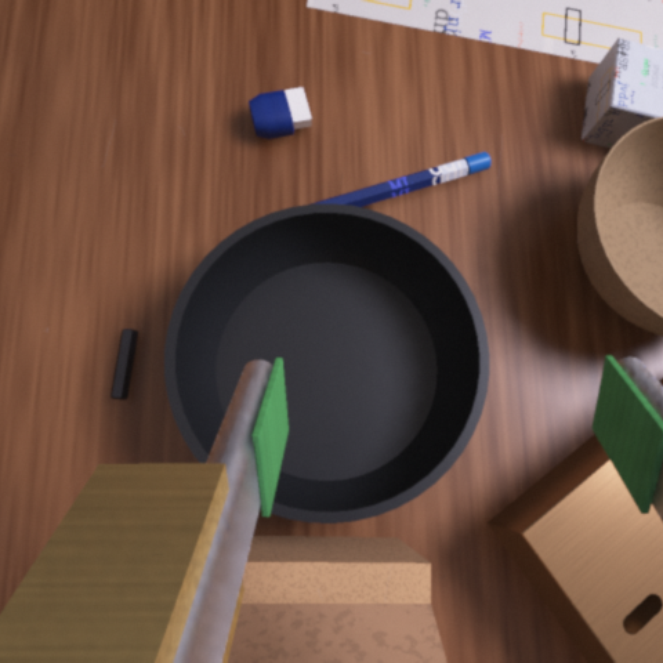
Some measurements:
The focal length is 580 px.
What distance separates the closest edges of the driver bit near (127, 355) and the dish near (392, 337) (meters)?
0.029
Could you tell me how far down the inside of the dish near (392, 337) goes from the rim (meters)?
0.034
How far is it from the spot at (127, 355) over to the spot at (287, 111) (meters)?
0.140
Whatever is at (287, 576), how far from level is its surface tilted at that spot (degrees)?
0
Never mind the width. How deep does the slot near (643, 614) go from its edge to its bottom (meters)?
0.013
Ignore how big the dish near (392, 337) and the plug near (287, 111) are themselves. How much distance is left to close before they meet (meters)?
0.058
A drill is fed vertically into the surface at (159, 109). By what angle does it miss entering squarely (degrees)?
0
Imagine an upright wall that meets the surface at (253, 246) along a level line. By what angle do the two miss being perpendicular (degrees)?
81
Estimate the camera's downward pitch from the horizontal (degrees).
77
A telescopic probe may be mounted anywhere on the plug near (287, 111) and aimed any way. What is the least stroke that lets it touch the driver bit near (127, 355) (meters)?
0.113
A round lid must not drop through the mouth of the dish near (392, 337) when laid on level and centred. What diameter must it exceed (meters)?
0.124
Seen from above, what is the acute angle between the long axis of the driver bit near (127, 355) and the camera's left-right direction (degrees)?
85
